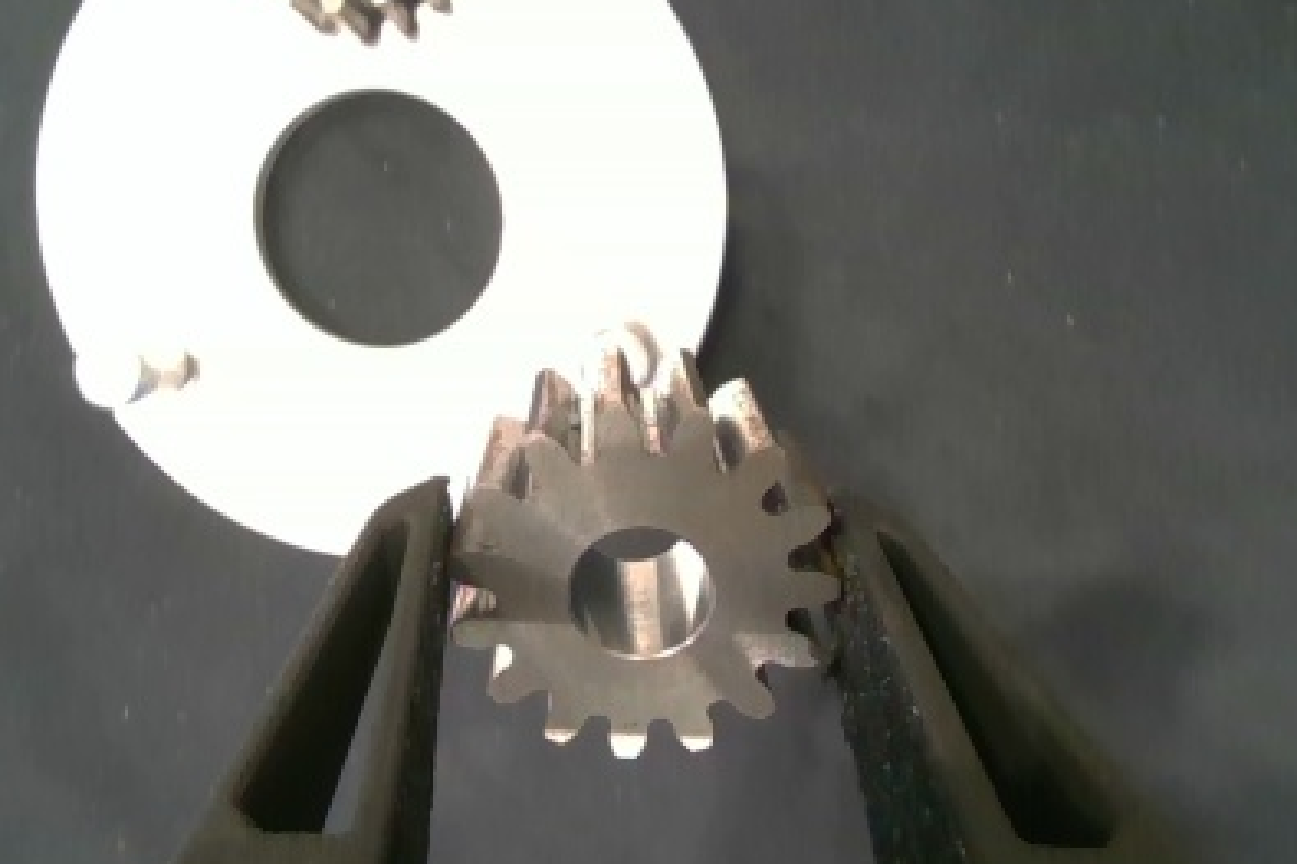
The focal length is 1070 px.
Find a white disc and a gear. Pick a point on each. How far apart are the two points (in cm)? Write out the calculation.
White disc: at (316, 422), depth ≈ 22.4 cm
Gear: at (645, 507), depth ≈ 10.9 cm
Gap across the image ≈ 6.2 cm
Depth gap = 22.4 - 10.9 = 11.5 cm
Distance = sqrt(gap across the image^2 + depth gap^2) = sqrt(6.2^2 + 11.5^2) = 13.1 cm
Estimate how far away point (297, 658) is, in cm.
9.2
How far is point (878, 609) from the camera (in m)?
0.10
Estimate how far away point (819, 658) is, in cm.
11.8
